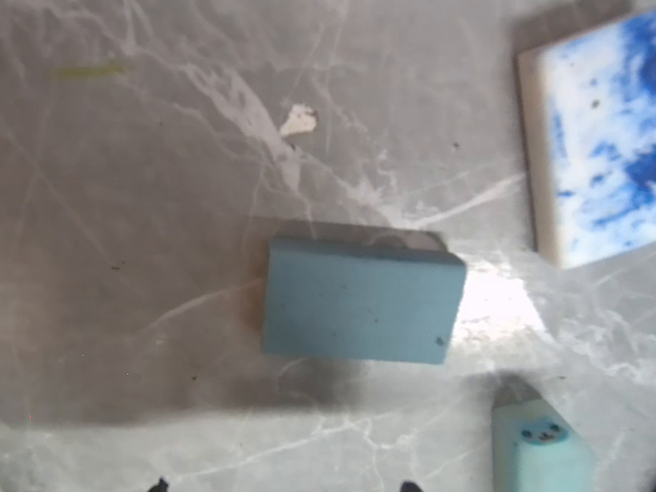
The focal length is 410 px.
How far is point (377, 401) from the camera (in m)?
0.114
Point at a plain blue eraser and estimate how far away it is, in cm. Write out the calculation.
Location: (361, 293)
Edge pixels: (266, 295), (457, 310)
Apparent span = √((457 - 266)² + (310 - 295)²) = 192 px
True span ≈ 4.4 cm
Distance from the camera = focal length · true span / apparent span = 410 · 4.4 / 192 = 9.4 cm
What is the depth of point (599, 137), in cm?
8.2
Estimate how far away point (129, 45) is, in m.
0.081
